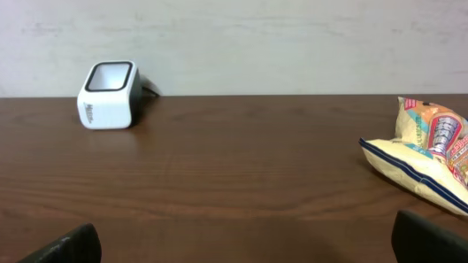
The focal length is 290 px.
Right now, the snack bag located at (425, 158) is 12.3 inches from the gripper tips.
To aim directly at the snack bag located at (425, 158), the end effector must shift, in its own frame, down.
